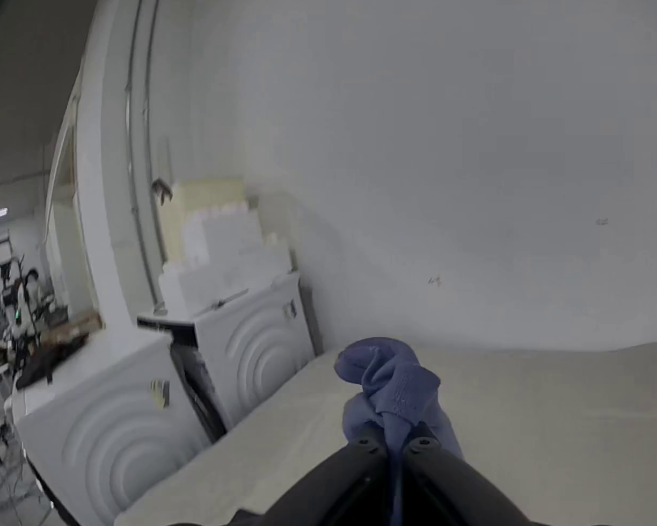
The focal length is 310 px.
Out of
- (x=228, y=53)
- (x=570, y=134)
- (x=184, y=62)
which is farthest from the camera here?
(x=184, y=62)

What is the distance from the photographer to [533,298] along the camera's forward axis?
36.13 inches

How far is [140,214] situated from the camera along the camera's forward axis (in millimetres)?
1581

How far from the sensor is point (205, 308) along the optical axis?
1.019 metres

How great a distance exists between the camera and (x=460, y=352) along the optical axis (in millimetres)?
1028

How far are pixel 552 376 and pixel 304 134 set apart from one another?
4.555 feet

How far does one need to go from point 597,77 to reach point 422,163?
0.737 meters

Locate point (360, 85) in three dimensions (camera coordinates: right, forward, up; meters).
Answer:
(0.099, 1.133, 0.737)

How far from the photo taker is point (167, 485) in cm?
61.4

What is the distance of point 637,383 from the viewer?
0.507 metres

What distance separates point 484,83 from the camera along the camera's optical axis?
0.858 m

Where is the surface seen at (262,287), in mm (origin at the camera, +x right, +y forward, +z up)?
(-267, 1217, -95)

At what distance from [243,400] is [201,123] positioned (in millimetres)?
1648

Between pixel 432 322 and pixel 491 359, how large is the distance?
30.4 centimetres

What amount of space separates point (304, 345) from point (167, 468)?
80.0 centimetres

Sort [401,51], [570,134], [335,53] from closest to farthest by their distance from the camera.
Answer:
1. [570,134]
2. [401,51]
3. [335,53]

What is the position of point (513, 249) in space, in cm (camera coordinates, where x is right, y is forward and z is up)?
(64.3, 93.2, 6.1)

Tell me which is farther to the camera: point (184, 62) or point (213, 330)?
point (184, 62)

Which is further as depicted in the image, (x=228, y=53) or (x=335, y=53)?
(x=228, y=53)

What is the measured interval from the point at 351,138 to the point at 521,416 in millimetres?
1175

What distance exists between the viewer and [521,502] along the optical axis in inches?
14.65

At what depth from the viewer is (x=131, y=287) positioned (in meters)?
1.500

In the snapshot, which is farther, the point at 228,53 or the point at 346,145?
the point at 228,53
